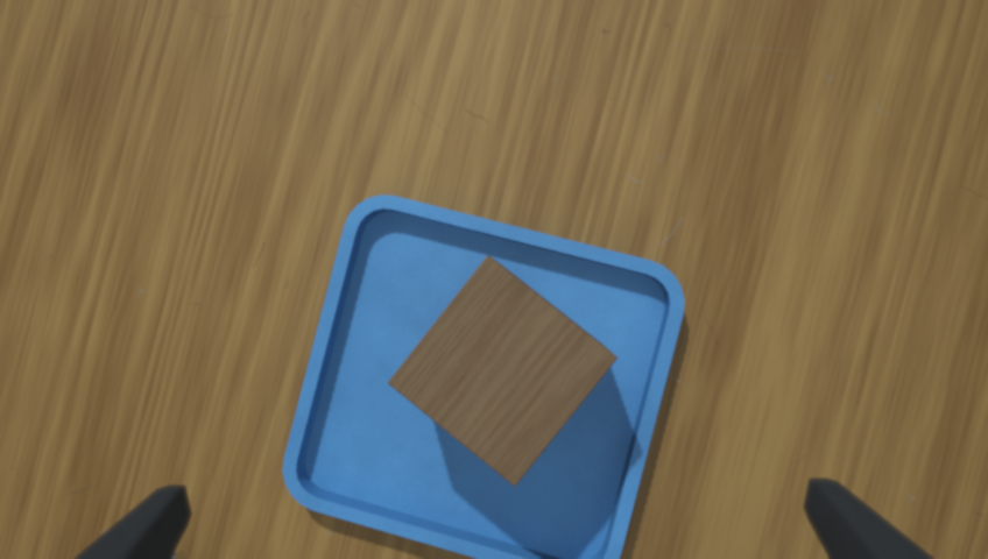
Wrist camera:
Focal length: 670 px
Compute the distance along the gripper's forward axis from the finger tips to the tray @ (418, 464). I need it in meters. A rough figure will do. Close to 0.14m.
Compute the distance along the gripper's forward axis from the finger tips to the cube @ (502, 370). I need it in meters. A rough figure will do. Close to 0.11m.
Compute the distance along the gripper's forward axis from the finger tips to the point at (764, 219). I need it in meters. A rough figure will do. Close to 0.17m.
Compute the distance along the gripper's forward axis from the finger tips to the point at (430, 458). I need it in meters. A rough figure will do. Close to 0.14m.
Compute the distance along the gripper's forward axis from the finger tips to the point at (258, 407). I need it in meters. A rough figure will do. Close to 0.16m.
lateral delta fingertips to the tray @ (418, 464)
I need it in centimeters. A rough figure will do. Estimate: 3cm to the left.
